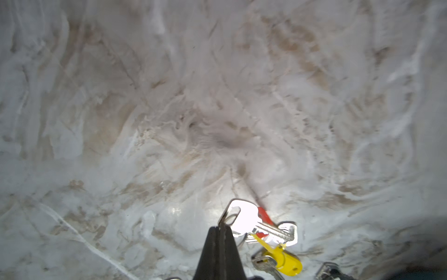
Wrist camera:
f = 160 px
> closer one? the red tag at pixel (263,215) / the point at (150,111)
the point at (150,111)
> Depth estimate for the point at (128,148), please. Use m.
0.137m
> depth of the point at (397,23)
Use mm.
118mm
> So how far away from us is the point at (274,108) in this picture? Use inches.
5.2in
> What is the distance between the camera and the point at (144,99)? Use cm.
12.7cm
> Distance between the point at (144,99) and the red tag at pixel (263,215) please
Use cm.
14.6cm
